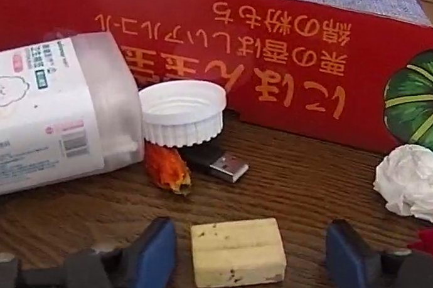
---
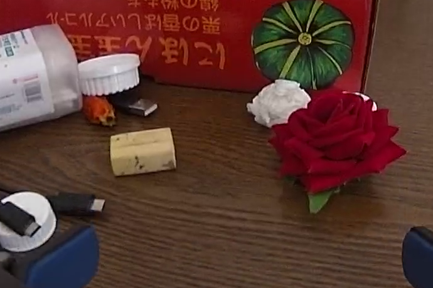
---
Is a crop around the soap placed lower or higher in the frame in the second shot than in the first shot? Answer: higher
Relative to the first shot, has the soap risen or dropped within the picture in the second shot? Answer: risen
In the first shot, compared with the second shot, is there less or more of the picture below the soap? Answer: less
